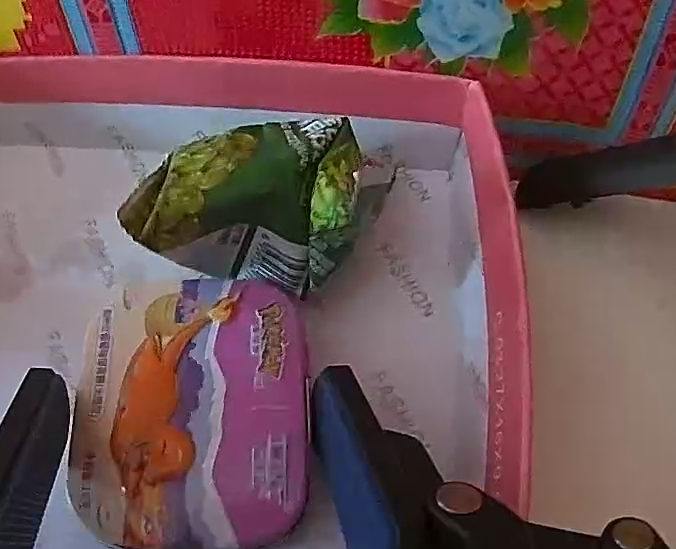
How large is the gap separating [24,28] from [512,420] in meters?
0.153

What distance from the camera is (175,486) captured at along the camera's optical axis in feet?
0.354

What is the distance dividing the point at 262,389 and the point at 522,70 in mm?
99

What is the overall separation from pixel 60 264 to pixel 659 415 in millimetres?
159

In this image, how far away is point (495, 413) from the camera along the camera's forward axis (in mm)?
116

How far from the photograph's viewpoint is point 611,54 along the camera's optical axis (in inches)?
5.39

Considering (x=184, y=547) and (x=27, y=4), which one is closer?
(x=184, y=547)

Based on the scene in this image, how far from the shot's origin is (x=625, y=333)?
0.491ft

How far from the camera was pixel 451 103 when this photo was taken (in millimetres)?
149

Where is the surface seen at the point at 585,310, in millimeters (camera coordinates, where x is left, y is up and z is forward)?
(-66, -10, 153)

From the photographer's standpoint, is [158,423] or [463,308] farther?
[463,308]

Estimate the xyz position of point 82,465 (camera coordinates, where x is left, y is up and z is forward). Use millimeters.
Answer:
(48, -38, 109)

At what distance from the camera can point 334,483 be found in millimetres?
102

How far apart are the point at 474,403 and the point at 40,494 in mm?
92

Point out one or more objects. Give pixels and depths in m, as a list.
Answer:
- crumpled green packet [258, 196]: 0.124 m
- purple mint tin [193, 417]: 0.113 m

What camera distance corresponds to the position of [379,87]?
0.486 ft

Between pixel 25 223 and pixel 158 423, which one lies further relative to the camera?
pixel 25 223

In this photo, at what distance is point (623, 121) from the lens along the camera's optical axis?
0.154 meters
